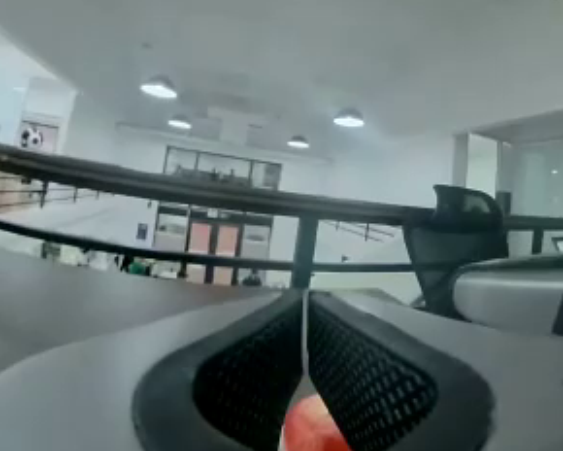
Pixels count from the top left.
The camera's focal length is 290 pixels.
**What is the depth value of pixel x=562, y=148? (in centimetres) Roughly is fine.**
357 cm.

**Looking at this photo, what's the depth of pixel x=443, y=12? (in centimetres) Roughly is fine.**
258 cm.

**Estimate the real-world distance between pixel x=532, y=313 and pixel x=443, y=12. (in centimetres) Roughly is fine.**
397 cm.

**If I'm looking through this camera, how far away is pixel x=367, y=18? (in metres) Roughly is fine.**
2.96 m.

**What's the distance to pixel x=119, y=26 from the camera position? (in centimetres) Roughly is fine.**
358 cm.

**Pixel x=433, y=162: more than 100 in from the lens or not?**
Yes.

